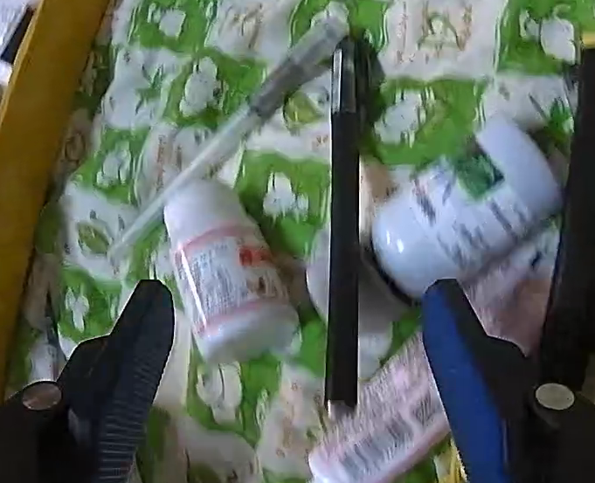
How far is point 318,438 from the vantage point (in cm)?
17.1

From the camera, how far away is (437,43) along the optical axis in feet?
0.585

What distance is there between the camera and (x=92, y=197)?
23.4cm

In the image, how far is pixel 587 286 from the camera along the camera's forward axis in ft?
0.406

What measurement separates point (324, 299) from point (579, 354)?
74 mm

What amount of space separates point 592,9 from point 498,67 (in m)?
0.042

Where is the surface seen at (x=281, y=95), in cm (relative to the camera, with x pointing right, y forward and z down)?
(-0.6, 20.4, -5.7)

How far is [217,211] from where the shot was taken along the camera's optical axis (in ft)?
0.605

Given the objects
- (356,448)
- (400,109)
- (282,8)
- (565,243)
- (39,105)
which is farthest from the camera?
(39,105)

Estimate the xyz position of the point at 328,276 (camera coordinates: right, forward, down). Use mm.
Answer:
(9, 156, 10)

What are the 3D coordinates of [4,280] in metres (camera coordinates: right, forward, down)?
(-0.143, 0.235, 0.024)

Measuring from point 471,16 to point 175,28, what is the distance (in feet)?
0.461

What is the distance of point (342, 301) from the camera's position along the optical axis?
0.483ft

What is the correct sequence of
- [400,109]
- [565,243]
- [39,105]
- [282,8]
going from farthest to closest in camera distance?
[39,105] → [282,8] → [400,109] → [565,243]

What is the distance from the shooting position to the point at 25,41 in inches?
8.59

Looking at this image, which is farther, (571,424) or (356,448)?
(356,448)

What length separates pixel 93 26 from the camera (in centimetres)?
25.4

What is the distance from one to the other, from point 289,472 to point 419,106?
0.132 m

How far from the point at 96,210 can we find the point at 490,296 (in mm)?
172

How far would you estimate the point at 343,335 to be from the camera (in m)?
0.141

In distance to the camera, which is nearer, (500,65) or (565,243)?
(565,243)

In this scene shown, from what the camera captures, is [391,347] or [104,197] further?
[104,197]

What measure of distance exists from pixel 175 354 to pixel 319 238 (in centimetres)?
7.5
